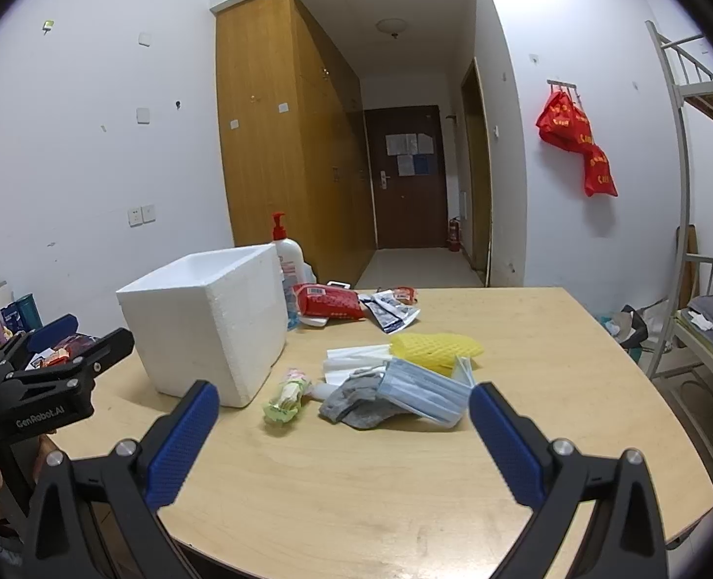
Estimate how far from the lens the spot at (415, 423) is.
285 mm, roughly.
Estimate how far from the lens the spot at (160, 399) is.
332 mm, roughly.
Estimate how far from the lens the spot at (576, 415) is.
244 mm, roughly.
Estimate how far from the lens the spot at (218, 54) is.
1443 mm, roughly.
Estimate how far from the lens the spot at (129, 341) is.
149 mm, roughly.
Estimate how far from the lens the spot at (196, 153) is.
1480 mm, roughly.
